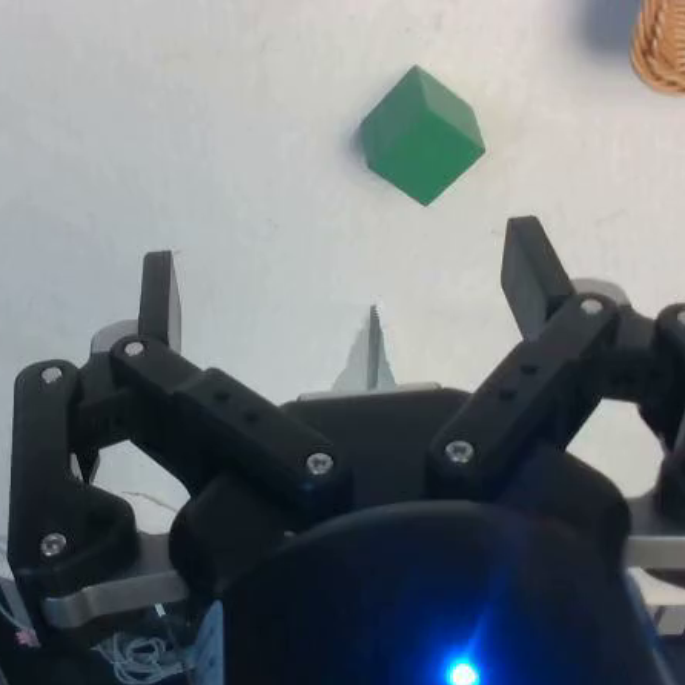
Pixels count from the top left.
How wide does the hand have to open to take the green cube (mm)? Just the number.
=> 66
